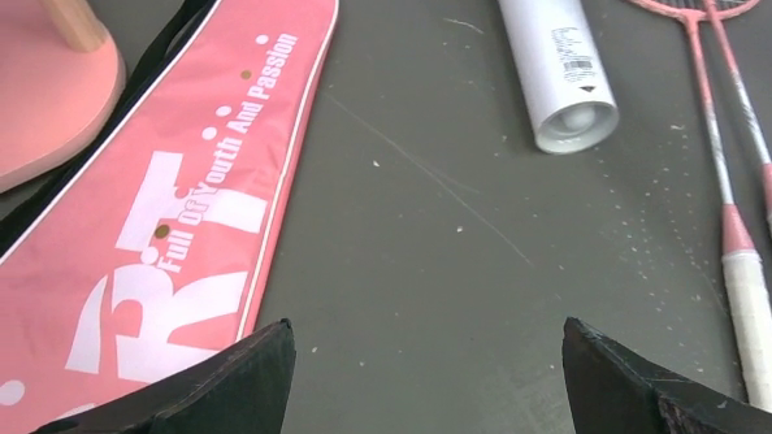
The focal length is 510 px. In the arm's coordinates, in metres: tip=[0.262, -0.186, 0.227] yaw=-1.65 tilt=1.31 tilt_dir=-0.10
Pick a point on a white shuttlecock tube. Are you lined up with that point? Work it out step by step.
White shuttlecock tube: at (573, 111)
Going straight down, the gripper lands at: (406, 431)
Gap right in the image ~ 0.132 m
Gap up in the image ~ 0.247 m
Image right, in the arm's axes = (cos(yaw), sin(yaw)) = (cos(-1.65), sin(-1.65)) = (-0.079, -0.997)
Image up, in the arm's axes = (-sin(yaw), cos(yaw)) = (0.997, -0.079)
Move = gap right * image right + gap up * image up = 0.132 * (-0.079, -0.997) + 0.247 * (0.997, -0.079) = (0.236, -0.151) m
Target = tip + move = (0.262, -0.186) + (0.236, -0.151) = (0.498, -0.337) m
Distance to move = sqrt(0.236**2 + (-0.151)**2) = 0.280 m
Lined up (within 0.02 m)? 0.280 >= 0.02, so no
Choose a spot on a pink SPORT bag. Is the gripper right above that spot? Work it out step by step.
Pink SPORT bag: at (134, 267)
Going straight down, the gripper lands at: (406, 431)
Gap right in the image ~ -0.193 m
Gap up in the image ~ 0.105 m
Image right, in the arm's axes = (cos(yaw), sin(yaw)) = (cos(-1.65), sin(-1.65)) = (-0.079, -0.997)
Image up, in the arm's axes = (-sin(yaw), cos(yaw)) = (0.997, -0.079)
Move = gap right * image right + gap up * image up = -0.193 * (-0.079, -0.997) + 0.105 * (0.997, -0.079) = (0.120, 0.184) m
Target = tip + move = (0.262, -0.186) + (0.120, 0.184) = (0.382, -0.002) m
Distance to move = sqrt(0.120**2 + 0.184**2) = 0.220 m
Lined up (within 0.02 m)? 0.220 >= 0.02, so no
